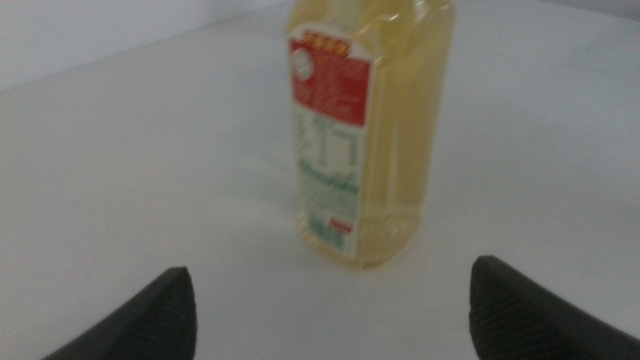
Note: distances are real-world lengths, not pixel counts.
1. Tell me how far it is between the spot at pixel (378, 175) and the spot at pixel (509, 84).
Close to 265mm.
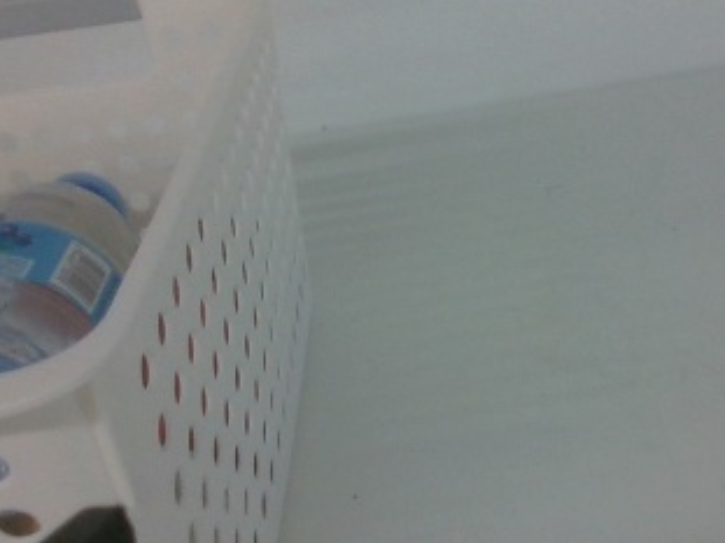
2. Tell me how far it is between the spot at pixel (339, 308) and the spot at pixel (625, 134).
Close to 211mm.
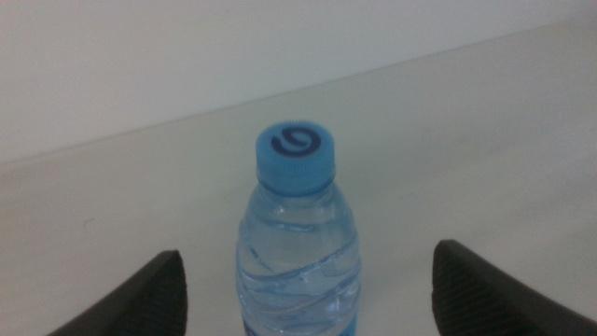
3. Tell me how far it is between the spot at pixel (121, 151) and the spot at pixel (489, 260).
Close to 368mm.
